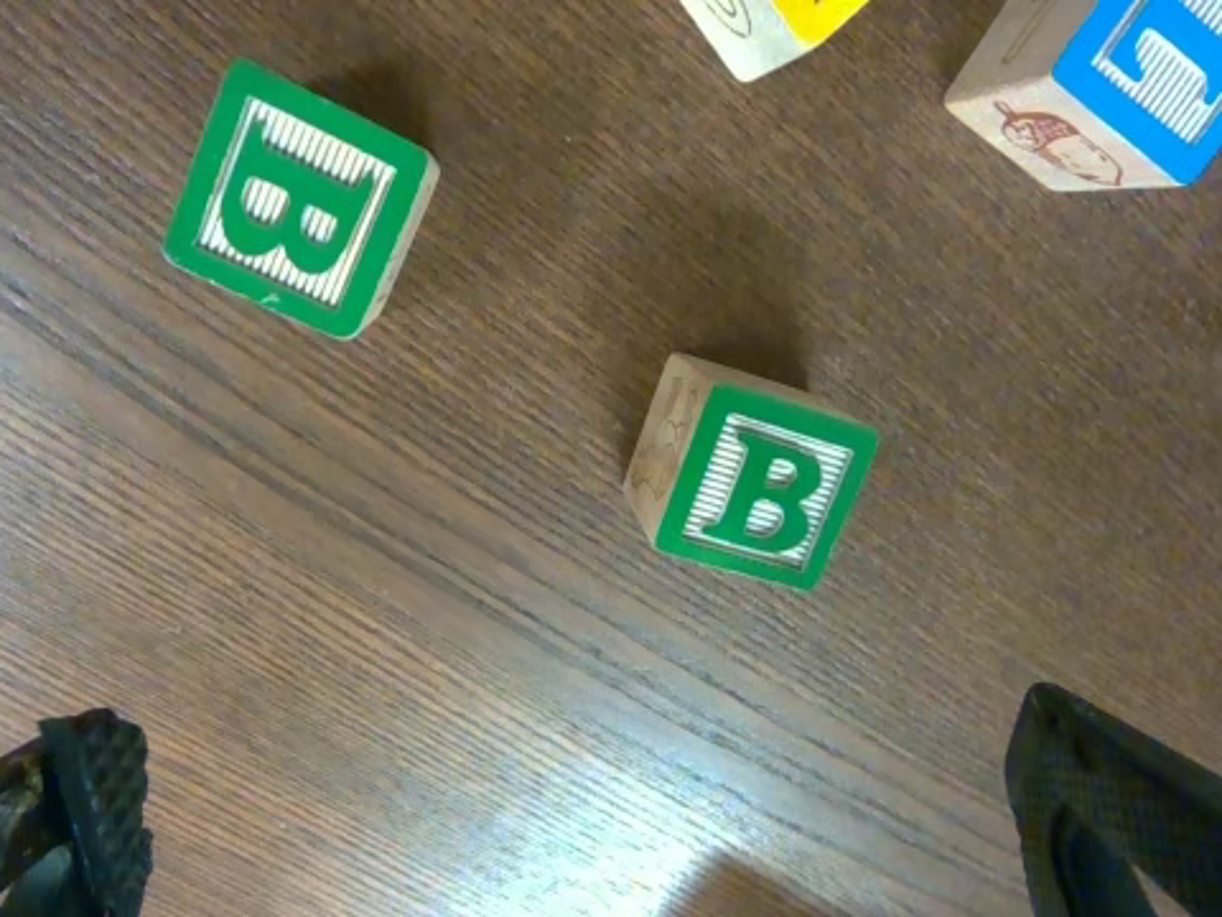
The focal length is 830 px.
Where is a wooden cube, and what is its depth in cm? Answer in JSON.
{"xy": [772, 42], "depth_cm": 12.4}
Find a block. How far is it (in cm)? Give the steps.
Position in the image: (309, 182)
Endpoints: (198, 158), (406, 253)
Size in the image = √((406 - 198)² + (253 - 158)²) = 229 px
Physical size ≈ 3.1 cm
Depth = focal length × physical size / size in the image = 830 × 3.1 / 229 = 11.2 cm
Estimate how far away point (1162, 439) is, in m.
0.171
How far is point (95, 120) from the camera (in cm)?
14.0
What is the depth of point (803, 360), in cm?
16.0
